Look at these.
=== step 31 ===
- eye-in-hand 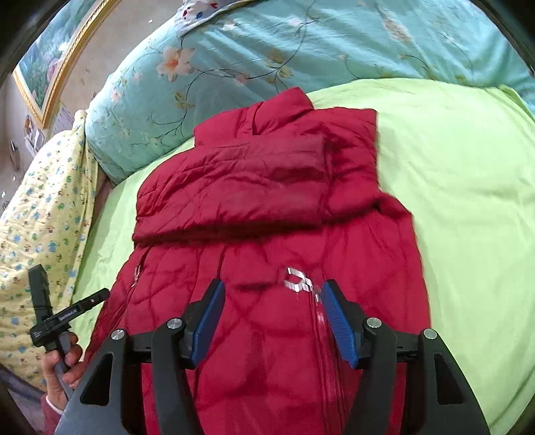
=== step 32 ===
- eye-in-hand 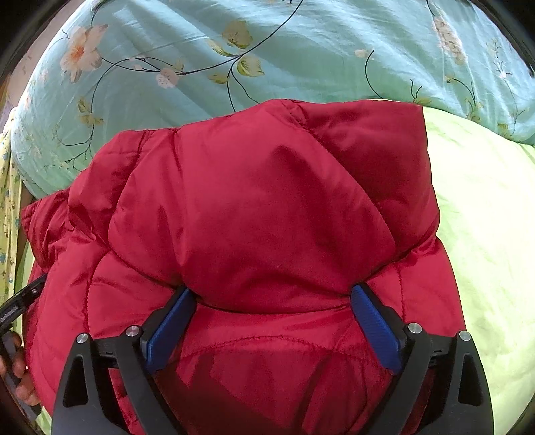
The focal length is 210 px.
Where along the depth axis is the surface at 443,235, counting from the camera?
Somewhere near 126 millimetres.
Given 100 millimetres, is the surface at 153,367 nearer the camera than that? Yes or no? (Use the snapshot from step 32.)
Yes
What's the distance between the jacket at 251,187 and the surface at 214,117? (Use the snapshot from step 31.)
Roughly 278 millimetres in a straight line.
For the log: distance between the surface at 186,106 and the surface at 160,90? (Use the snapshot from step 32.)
approx 44 millimetres
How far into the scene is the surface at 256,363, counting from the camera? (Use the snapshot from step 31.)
The depth is 153 millimetres.
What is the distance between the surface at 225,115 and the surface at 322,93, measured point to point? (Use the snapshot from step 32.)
They're about 131 millimetres apart.
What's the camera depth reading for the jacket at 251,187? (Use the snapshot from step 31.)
It's about 241 millimetres away.
